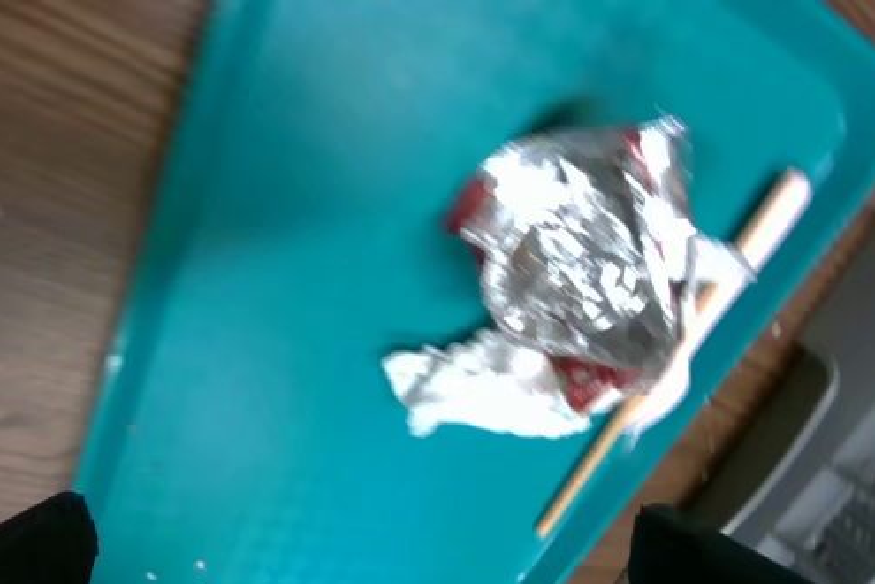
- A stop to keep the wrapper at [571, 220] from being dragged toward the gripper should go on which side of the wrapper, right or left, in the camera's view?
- left
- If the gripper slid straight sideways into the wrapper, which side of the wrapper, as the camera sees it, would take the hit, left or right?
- left
